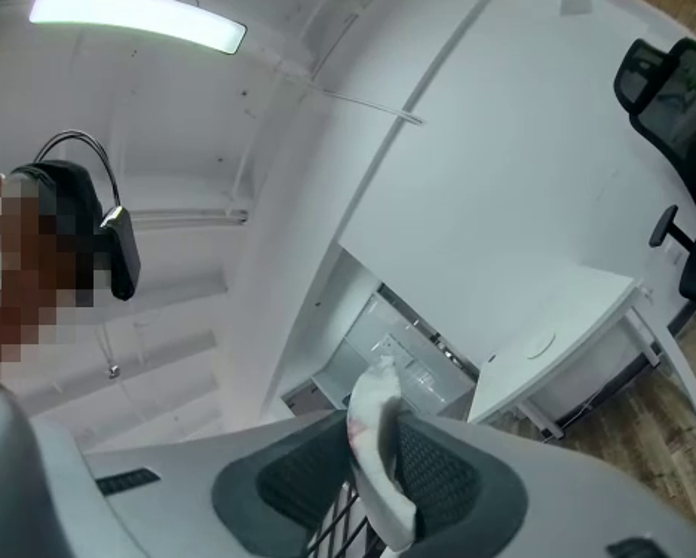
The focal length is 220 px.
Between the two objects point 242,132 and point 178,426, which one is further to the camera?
point 178,426

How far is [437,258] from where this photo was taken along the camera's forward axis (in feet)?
4.59

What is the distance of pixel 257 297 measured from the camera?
9.163ft

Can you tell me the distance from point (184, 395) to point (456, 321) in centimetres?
593.3

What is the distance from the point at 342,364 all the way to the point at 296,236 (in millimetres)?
3937

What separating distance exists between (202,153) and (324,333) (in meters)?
4.16

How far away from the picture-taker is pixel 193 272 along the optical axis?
2868mm

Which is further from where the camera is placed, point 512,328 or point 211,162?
point 211,162

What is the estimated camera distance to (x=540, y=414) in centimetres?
98.0

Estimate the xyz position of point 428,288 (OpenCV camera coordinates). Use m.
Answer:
(0.544, 0.060, 1.462)

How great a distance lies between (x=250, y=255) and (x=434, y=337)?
128.63 inches

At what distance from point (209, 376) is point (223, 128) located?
17.049 feet

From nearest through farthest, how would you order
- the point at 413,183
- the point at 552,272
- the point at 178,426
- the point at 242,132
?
the point at 552,272 < the point at 413,183 < the point at 242,132 < the point at 178,426

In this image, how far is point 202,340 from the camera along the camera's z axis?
3.95 m

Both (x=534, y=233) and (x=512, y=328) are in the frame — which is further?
(x=512, y=328)

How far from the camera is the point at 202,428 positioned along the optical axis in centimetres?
542.7

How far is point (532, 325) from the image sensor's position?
3.085 feet

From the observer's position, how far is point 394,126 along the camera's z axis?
1.39 meters

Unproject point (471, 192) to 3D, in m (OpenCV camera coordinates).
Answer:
(0.726, -0.541, 1.201)

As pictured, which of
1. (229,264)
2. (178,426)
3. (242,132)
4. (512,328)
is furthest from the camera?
(178,426)

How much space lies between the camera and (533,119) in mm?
895

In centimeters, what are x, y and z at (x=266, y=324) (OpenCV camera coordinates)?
(-104.8, 56.1, 277.3)

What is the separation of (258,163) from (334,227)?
1282 mm
